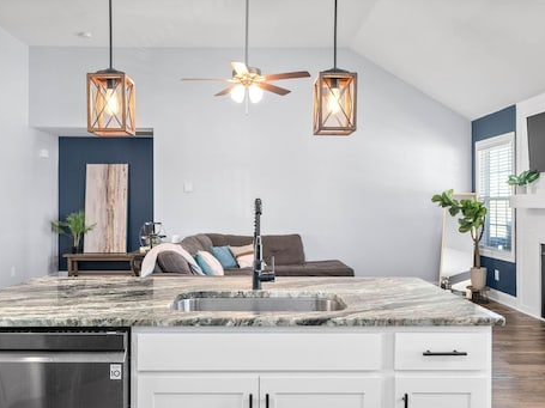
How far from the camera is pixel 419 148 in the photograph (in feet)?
22.8

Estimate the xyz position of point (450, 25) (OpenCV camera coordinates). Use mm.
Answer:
(1717, -1719, 4983)

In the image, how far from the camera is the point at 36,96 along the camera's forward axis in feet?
21.8

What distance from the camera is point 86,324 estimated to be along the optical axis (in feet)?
5.66

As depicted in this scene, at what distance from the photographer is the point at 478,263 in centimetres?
632

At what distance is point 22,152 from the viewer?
254 inches

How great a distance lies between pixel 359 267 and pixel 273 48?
3114mm

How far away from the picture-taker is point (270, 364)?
5.84 ft

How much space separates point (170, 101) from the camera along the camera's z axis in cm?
670

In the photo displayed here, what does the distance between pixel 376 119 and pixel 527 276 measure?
266cm

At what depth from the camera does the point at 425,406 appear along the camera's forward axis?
1774 mm

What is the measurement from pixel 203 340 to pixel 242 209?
5.00m

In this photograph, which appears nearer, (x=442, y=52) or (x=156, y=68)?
(x=442, y=52)

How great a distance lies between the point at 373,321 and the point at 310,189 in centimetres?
508

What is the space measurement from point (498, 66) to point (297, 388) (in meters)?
4.56

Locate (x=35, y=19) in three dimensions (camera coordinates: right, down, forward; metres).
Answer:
(-2.63, -2.05, 5.63)

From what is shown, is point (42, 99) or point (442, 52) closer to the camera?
point (442, 52)

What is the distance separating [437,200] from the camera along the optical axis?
6388mm

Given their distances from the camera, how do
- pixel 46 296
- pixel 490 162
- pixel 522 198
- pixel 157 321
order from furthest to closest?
pixel 490 162, pixel 522 198, pixel 46 296, pixel 157 321

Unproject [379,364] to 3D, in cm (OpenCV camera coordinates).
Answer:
(37, 55, 179)

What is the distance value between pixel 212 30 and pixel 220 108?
1054mm

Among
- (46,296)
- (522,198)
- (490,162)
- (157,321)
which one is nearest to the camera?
(157,321)

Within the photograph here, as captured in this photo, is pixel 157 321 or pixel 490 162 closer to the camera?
pixel 157 321
